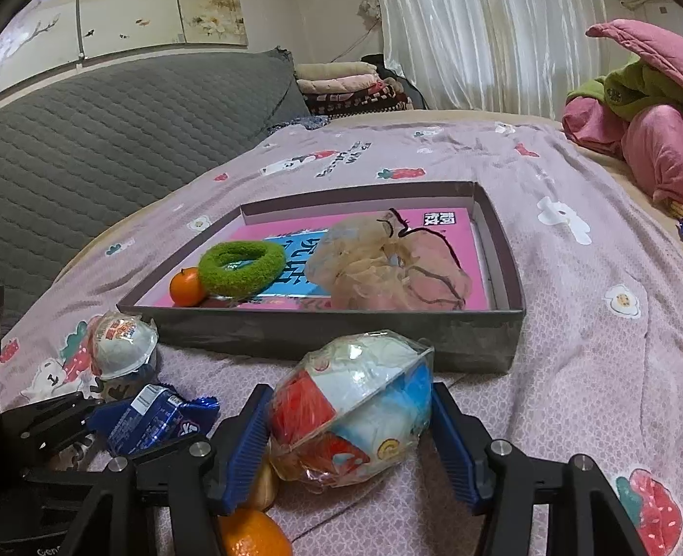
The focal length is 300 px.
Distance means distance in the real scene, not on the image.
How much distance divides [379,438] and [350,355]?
0.03 metres

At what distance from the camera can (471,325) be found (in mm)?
119

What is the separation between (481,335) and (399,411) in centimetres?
5.9

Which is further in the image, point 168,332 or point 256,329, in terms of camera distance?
point 168,332

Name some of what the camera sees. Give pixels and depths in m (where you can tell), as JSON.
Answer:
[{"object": "purple patterned bedspread", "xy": [598, 273], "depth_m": 0.172}, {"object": "grey quilted headboard", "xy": [86, 146]}]

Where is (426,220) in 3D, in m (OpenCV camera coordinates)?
(0.083, -0.058, 0.283)

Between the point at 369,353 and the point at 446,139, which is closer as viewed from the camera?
the point at 369,353

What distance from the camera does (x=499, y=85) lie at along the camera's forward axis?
192.9cm

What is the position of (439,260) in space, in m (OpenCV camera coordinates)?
(0.054, -0.010, 0.160)

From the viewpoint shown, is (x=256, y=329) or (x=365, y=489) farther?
(x=256, y=329)

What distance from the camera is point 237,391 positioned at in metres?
0.15

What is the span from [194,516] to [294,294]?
0.572ft

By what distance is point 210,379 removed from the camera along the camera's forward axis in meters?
0.16

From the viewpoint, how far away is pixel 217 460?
67 millimetres

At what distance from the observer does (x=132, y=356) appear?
15.4 centimetres

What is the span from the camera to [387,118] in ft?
3.98

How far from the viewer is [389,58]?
2061 millimetres

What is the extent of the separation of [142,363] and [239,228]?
0.26 meters
